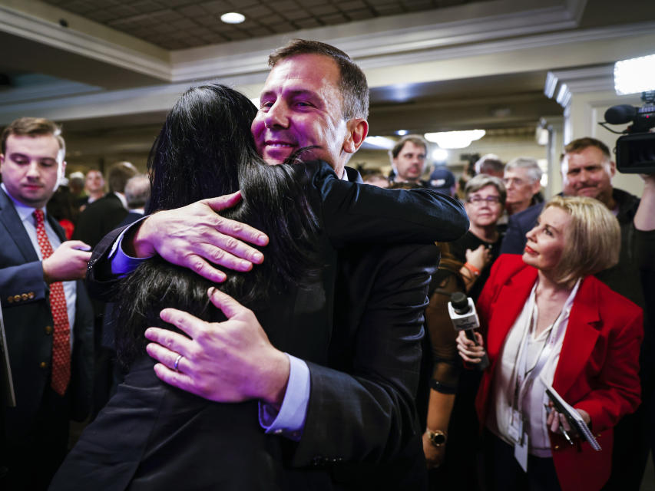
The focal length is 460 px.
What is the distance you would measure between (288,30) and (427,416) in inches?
158

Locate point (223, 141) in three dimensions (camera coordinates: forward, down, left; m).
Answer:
(0.81, -0.18, 0.18)

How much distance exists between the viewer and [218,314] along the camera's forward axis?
696mm

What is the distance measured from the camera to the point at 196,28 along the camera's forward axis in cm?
459

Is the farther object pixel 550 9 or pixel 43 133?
pixel 550 9

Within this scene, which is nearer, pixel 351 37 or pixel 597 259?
pixel 597 259

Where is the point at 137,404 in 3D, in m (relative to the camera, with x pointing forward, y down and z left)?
(0.68, 0.24, 0.28)

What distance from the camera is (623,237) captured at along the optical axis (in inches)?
91.2

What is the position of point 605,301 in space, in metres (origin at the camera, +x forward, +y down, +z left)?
(1.71, 0.20, -1.01)

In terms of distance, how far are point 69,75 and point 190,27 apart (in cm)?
158

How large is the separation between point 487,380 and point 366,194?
130 cm

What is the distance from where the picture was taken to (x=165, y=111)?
5756 millimetres

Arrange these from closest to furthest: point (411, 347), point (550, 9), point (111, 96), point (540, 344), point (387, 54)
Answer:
1. point (411, 347)
2. point (540, 344)
3. point (550, 9)
4. point (387, 54)
5. point (111, 96)

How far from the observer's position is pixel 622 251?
2.25 m

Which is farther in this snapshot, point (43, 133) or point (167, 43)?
point (167, 43)

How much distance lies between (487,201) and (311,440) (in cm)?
219

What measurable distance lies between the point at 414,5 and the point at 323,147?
3757mm

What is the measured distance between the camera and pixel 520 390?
1.67 m

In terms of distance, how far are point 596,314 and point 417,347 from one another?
1168 mm

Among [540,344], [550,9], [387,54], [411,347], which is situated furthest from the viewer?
[387,54]

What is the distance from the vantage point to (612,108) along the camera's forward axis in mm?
1858

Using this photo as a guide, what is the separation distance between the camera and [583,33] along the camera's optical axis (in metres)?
3.96

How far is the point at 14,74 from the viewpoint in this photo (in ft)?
20.7
